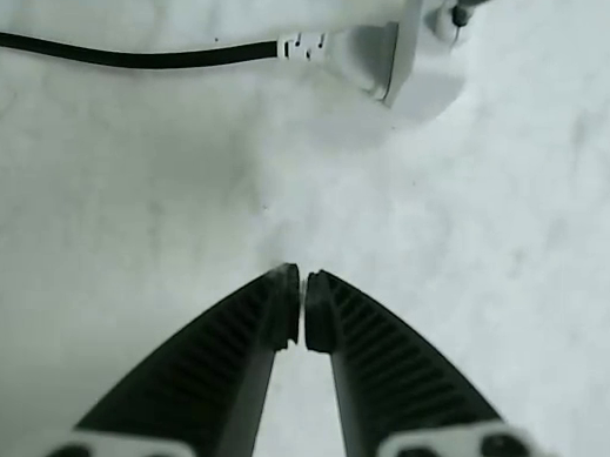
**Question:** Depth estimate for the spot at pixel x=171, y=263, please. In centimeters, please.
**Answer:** Approximately 18.7 cm

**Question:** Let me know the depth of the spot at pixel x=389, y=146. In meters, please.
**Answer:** Approximately 0.183 m

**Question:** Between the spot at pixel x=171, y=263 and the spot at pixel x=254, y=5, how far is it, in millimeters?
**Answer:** Approximately 95 mm

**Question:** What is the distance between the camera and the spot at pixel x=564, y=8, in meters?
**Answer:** Approximately 0.179 m

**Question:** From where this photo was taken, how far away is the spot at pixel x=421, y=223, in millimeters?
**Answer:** Approximately 183 mm

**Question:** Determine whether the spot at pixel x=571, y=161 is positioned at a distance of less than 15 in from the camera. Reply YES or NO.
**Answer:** YES

